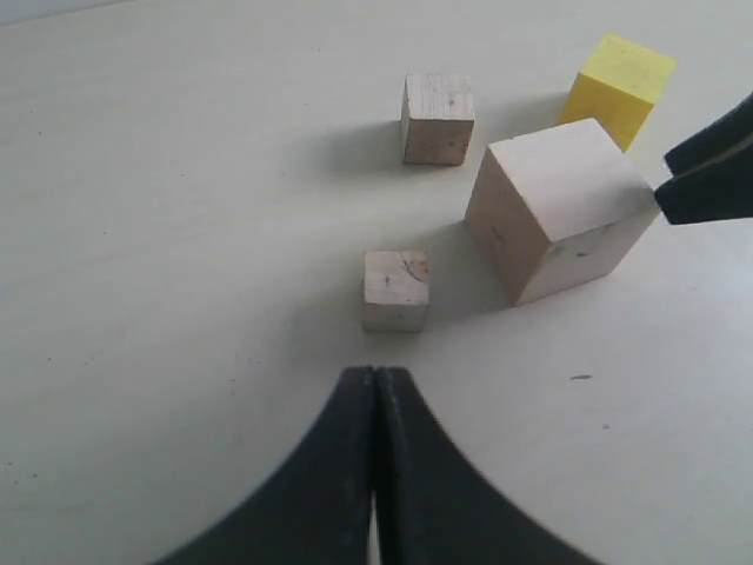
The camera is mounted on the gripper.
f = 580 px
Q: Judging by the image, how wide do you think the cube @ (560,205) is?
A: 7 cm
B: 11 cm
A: B
